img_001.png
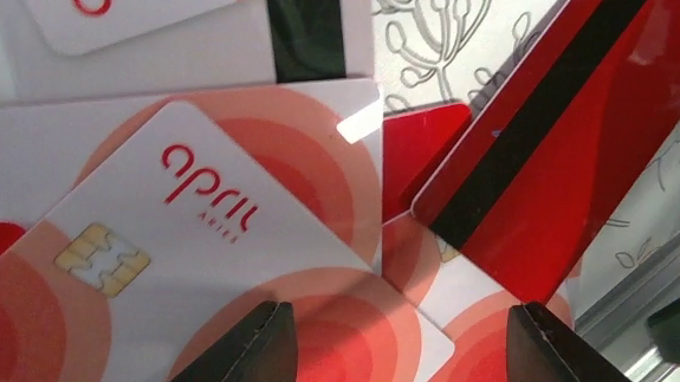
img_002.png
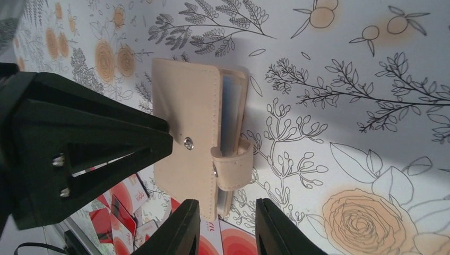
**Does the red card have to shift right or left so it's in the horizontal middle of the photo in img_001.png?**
Left.

